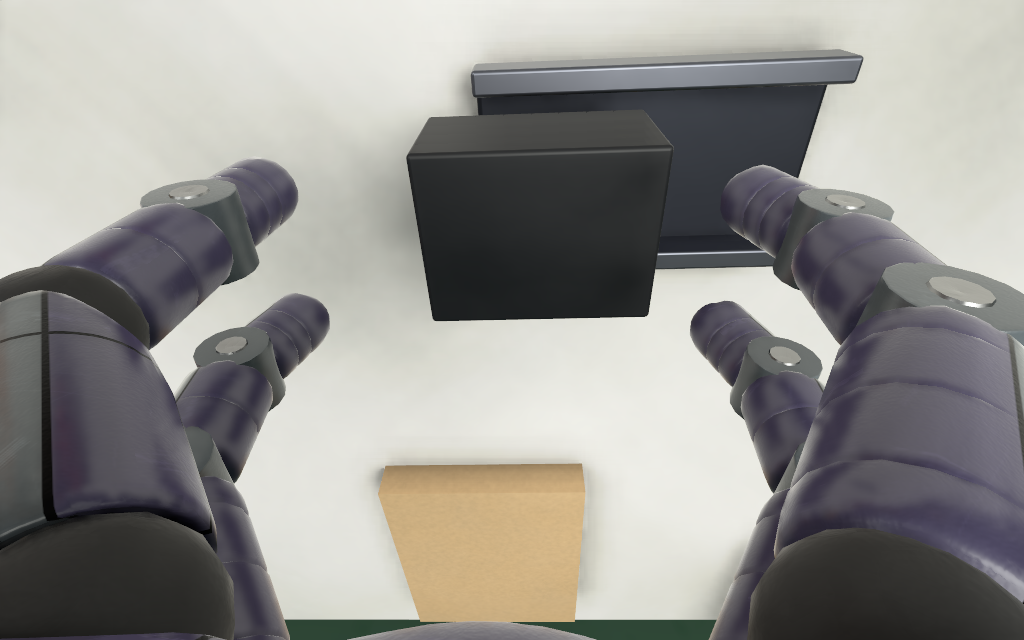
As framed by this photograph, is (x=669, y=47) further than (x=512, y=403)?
No

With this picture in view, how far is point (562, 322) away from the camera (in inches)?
13.91

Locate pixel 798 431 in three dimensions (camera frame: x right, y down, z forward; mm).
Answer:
(66, 26, 114)

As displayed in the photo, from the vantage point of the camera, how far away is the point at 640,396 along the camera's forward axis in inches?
15.58

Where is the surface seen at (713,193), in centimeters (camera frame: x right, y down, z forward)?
(11.6, -7.3, 28.5)

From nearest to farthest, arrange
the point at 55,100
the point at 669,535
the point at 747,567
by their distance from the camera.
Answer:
the point at 747,567 → the point at 55,100 → the point at 669,535

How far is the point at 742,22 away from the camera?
243 millimetres

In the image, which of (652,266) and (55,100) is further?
(55,100)

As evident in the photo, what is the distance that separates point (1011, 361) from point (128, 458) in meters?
0.105

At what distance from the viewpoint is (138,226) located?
94 millimetres

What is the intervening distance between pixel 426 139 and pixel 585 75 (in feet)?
0.281

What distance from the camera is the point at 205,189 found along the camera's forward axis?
0.111 meters

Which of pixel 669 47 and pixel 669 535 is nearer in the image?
pixel 669 47

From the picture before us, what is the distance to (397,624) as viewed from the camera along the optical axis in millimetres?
988

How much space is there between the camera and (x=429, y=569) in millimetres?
505

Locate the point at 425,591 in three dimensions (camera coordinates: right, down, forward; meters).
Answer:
(-0.094, 0.293, 0.533)

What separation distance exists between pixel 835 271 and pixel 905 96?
0.247m

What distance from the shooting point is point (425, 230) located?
201 millimetres

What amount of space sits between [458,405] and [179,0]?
0.304m

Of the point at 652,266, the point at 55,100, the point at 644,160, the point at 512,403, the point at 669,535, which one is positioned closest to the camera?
the point at 644,160

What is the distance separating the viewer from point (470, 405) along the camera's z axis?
0.405 meters

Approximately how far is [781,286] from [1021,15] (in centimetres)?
16.9

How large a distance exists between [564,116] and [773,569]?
8.11 inches
